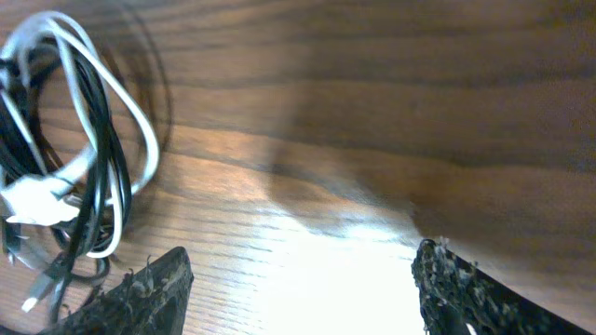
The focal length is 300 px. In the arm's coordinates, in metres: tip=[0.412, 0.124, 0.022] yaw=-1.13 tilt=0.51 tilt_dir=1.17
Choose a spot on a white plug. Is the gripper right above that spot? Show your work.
White plug: at (34, 202)
Where the gripper would land: (321, 247)
Error right in the image ≈ -0.146 m
Error up in the image ≈ 0.012 m
Image right, in the arm's axes = (cos(yaw), sin(yaw)) = (cos(-1.13), sin(-1.13)) = (0.427, -0.904)
Image up, in the arm's axes = (-sin(yaw), cos(yaw)) = (0.904, 0.427)
Move = error right × image right + error up × image up = -0.146 × (0.427, -0.904) + 0.012 × (0.904, 0.427) = (-0.051, 0.137) m
Goal = tip + move = (0.412, 0.124) + (-0.051, 0.137) = (0.361, 0.261) m
Distance to move = √((-0.051)² + 0.137²) = 0.146 m
Lined up (within 0.02 m)? 0.146 ≥ 0.02, so no
